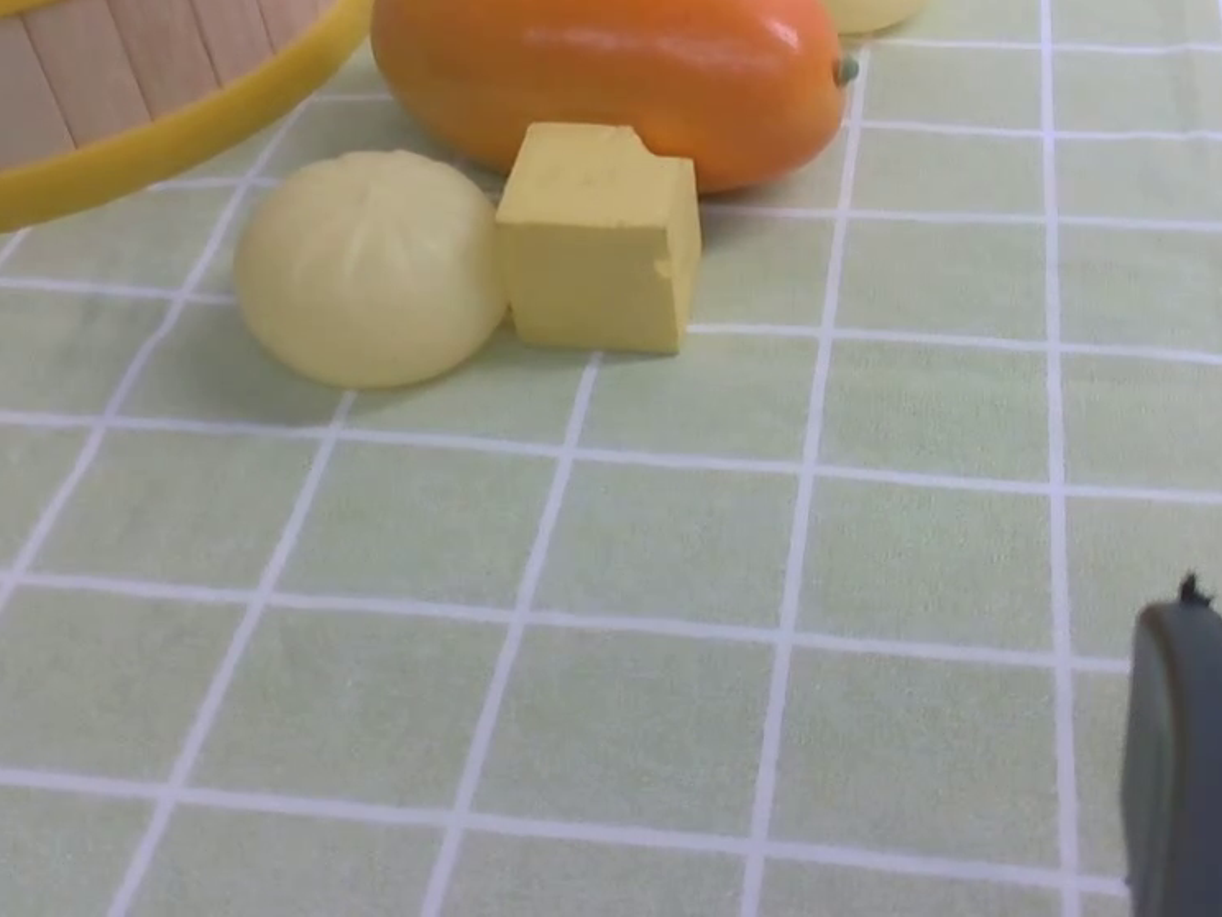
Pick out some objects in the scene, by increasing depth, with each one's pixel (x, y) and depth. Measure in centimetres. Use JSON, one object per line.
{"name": "cream round ball", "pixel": [360, 270], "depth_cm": 28.4}
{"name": "yellow cube block", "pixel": [600, 235], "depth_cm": 28.7}

